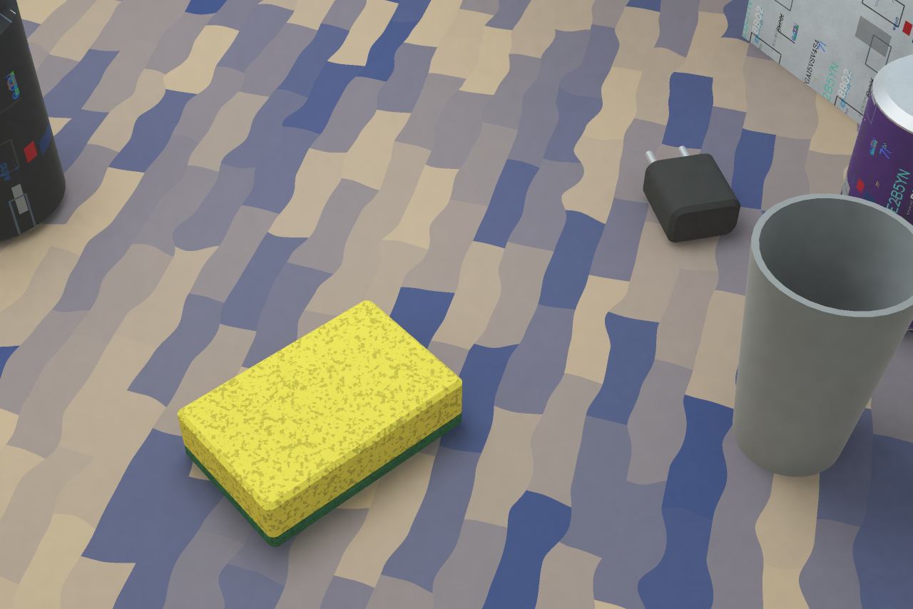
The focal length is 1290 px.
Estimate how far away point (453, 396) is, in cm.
56.6
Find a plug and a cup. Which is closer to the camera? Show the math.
Plug: pixel (690, 196), depth ≈ 65.9 cm
Cup: pixel (812, 344), depth ≈ 49.6 cm
Depths: 49.6 < 65.9
Closer: cup
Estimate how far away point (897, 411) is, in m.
0.59
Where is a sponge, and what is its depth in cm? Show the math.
Location: (320, 420)
Opposite edges: (216, 486), (423, 346)
Span in pixels = √((423 − 216)² + (486 − 346)²) = 250 px
Actual span ≈ 10.9 cm
Distance from the camera = focal length × actual span / span in pixels = 1290 × 10.9 / 250 = 56.2 cm
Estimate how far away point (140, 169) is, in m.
0.71
